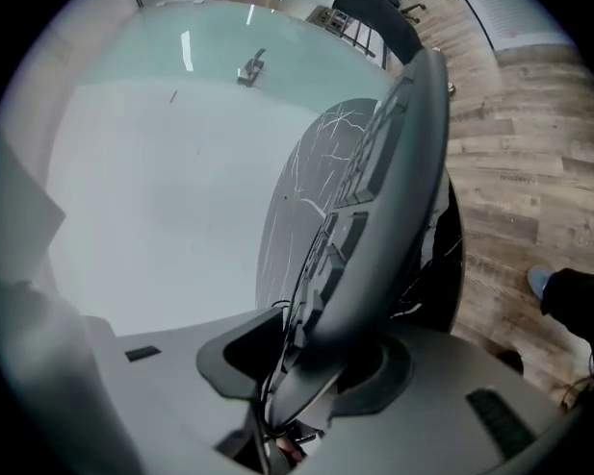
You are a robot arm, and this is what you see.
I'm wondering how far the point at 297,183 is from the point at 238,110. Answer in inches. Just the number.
24.5
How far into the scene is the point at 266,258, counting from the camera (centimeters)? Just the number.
58.2
